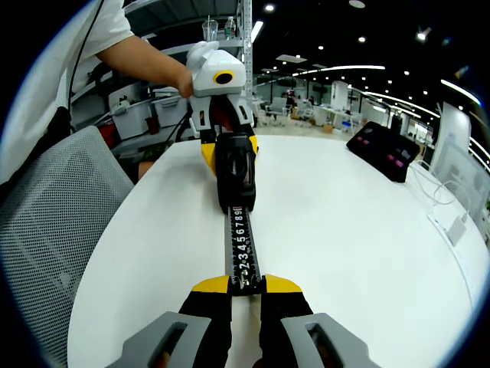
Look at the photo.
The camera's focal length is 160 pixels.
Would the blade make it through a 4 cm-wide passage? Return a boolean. true
